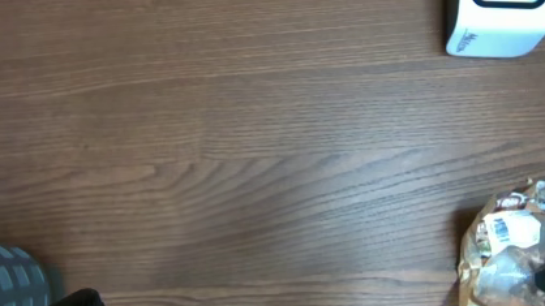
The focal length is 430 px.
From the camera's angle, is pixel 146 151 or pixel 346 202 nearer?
pixel 346 202

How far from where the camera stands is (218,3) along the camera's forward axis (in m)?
0.468

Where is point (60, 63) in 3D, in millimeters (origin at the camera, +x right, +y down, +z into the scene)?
(-221, -94, 476)

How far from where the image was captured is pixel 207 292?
16.37 inches

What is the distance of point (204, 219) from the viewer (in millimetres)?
429

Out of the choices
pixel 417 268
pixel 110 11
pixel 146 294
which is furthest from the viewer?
pixel 110 11

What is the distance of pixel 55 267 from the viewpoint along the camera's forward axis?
43.7 cm

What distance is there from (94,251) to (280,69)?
0.261 meters

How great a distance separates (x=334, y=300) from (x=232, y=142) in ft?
0.610

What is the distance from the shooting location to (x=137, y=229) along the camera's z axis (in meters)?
0.435

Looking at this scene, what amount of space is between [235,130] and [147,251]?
0.147m

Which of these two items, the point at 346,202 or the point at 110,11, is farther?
the point at 110,11

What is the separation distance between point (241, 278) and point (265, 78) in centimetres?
20.3

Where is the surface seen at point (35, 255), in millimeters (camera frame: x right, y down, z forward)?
(-232, 102, 442)

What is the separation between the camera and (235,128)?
1.449ft

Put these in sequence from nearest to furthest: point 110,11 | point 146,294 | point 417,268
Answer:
1. point 417,268
2. point 146,294
3. point 110,11

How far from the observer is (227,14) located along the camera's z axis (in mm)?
465

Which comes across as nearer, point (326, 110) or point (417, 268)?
point (417, 268)

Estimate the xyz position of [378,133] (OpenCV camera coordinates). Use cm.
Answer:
(10.9, -2.0, 42.4)

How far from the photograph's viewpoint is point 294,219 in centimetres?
41.8

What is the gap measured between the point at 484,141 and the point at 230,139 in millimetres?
259

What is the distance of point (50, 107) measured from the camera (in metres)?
0.468
